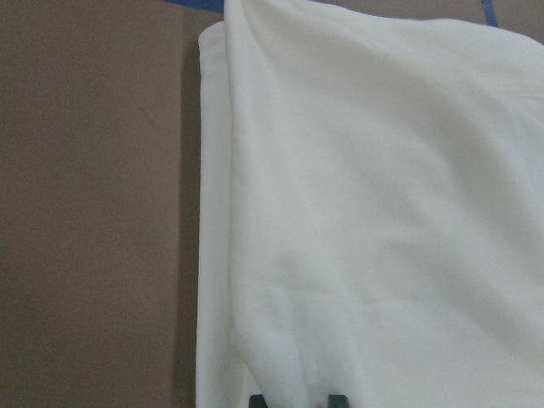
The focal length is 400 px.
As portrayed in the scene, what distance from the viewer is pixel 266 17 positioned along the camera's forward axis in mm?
207

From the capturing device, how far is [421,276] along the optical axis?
0.661ft

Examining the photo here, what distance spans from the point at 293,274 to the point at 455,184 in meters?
0.112

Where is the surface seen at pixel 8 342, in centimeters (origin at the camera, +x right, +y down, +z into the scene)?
(-10.0, 5.2, 14.9)

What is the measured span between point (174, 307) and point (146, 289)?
0.56 inches

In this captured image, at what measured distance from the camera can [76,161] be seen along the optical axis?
17.3 centimetres

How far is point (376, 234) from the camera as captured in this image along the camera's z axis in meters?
0.201

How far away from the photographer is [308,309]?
0.168m

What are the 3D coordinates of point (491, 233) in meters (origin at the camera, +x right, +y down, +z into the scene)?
(0.120, 0.015, 0.215)

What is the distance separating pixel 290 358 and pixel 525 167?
0.179 meters

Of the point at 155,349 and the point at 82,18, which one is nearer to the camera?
the point at 155,349

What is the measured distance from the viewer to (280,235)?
0.176 metres

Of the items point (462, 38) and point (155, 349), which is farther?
point (462, 38)

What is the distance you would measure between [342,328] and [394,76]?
0.138 metres

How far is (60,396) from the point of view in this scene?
0.150m

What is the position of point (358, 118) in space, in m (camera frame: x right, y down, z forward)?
(0.046, -0.048, 0.214)

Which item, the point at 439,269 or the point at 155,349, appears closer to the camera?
the point at 155,349

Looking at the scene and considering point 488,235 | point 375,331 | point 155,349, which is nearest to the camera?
point 155,349

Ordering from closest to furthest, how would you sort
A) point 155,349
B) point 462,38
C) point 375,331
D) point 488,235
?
point 155,349, point 375,331, point 488,235, point 462,38

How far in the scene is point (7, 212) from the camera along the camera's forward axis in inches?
6.31

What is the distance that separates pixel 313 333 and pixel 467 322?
9.1 centimetres

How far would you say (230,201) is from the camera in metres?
0.176

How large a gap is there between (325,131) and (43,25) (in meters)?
0.145
